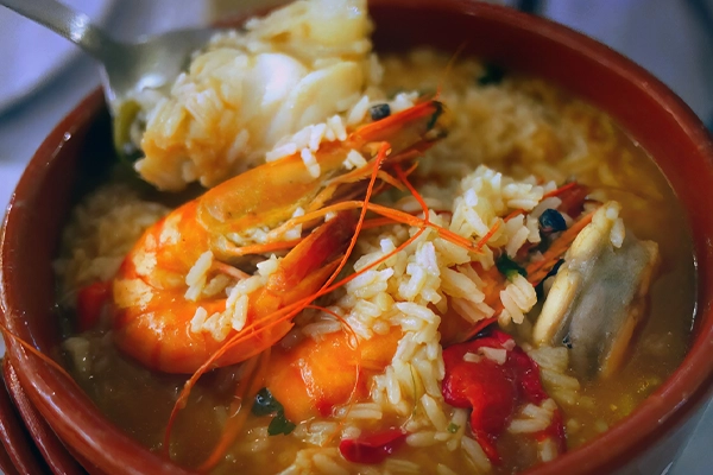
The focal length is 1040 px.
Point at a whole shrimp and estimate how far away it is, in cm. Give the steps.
Position in the image: (243, 211)
Endpoints: (121, 349), (440, 105)
Apparent span = √((440 - 121)² + (349 - 105)²) = 402 px
Actual span ≈ 9.6 cm
Depth = focal length · actual span / apparent span = 1040 · 9.6 / 402 = 24.8 cm
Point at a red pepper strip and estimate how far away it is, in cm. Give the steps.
Position in the image: (493, 388)
Endpoints: (456, 344), (562, 450)
Apparent span = √((562 - 456)² + (450 - 344)²) = 150 px
Actual span ≈ 3.3 cm
Depth = focal length · actual span / apparent span = 1040 · 3.3 / 150 = 22.9 cm
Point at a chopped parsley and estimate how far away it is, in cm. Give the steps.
Position in the image: (272, 409)
Endpoints: (258, 391), (286, 434)
Apparent span = √((286 - 258)² + (434 - 391)²) = 51 px
Actual span ≈ 1.2 cm
Depth = focal length · actual span / apparent span = 1040 · 1.2 / 51 = 24.5 cm
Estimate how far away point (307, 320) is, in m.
0.246
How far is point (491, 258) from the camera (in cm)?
24.6
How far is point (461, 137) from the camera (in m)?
0.293
